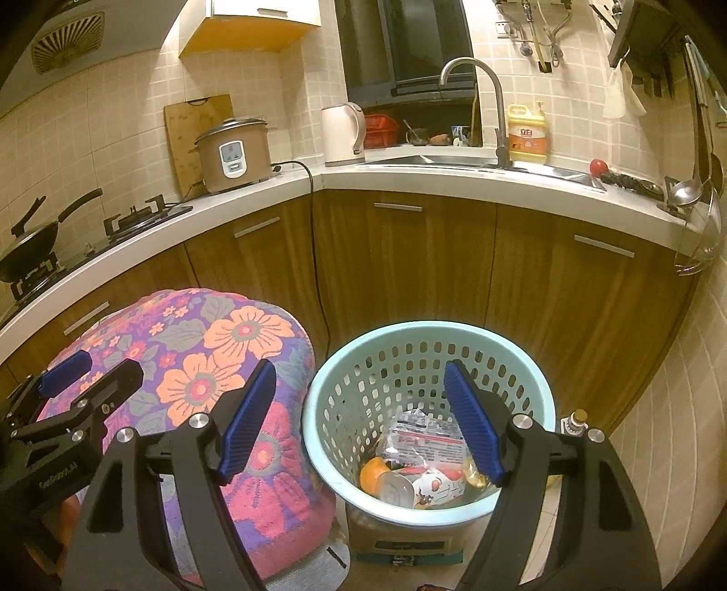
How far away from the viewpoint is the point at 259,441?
0.189 meters

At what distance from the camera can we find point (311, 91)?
3.485 feet

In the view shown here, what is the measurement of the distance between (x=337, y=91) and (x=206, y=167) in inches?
32.45

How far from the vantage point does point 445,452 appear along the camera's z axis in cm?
33.0

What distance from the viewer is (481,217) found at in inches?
22.08

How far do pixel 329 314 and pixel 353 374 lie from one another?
2.165ft

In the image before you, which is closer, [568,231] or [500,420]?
[500,420]

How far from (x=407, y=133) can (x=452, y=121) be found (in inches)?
9.45

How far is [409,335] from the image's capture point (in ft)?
1.263

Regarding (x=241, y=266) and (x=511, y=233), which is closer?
(x=511, y=233)

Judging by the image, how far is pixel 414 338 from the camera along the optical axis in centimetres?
38.7

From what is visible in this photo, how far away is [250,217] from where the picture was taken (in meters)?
0.671

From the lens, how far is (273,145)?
3.990ft

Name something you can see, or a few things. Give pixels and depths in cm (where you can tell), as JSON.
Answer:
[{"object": "light blue perforated waste basket", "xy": [535, 399], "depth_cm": 25.4}, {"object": "small bottle", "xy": [575, 420], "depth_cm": 49.5}, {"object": "cardboard box", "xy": [404, 540]}, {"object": "flowered cloth", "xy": [226, 363], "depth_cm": 26.8}, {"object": "L-shaped counter", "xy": [455, 182], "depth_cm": 55.0}, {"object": "crumpled clear plastic wrapper", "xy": [420, 438]}]

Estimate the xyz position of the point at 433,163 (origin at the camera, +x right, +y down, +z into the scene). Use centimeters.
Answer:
(25.0, -46.8, 89.2)

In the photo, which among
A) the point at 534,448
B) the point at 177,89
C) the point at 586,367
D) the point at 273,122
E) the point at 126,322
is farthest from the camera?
the point at 273,122

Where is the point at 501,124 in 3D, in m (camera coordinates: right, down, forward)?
(0.466, -0.575, 0.728)

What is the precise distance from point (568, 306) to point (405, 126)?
3.620 feet
